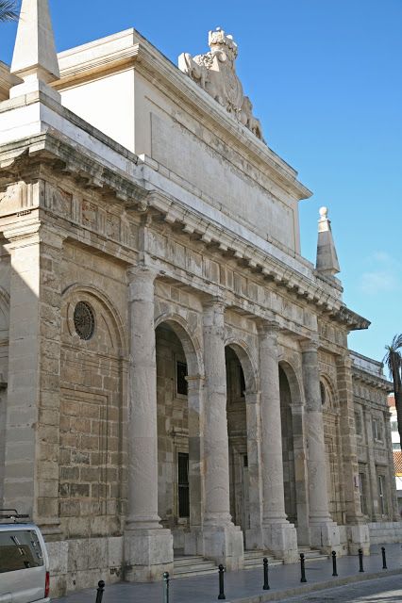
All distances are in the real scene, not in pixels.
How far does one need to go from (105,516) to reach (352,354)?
998 inches

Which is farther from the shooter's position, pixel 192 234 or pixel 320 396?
pixel 320 396

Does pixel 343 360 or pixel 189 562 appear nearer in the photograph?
pixel 189 562

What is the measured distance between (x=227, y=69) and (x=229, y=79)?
327 millimetres

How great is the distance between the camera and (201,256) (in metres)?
20.4

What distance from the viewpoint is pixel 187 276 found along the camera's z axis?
770 inches

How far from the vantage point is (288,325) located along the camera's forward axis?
24.7 m

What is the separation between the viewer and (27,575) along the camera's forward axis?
9.45 meters

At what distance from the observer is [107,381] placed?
1694 cm

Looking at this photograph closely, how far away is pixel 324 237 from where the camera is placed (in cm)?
2991

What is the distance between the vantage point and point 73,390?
15.9 metres

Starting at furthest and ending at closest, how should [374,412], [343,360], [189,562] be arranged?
[374,412]
[343,360]
[189,562]

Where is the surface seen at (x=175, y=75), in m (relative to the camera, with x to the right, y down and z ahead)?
(-0.66, -5.74, 20.56)

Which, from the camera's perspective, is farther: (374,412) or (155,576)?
(374,412)

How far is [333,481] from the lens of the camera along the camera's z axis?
27.7 m

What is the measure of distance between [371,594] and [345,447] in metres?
13.2

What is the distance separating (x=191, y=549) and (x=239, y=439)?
6642 millimetres

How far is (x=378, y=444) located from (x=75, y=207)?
27.9 meters

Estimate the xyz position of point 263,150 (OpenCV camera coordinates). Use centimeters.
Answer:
(194, -468, 2505)

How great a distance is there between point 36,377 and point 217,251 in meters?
7.78

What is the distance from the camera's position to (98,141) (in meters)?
17.2

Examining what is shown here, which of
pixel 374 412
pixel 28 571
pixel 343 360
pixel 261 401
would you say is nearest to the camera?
pixel 28 571

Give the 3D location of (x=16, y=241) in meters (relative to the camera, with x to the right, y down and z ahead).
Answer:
(-3.43, -1.11, 15.07)
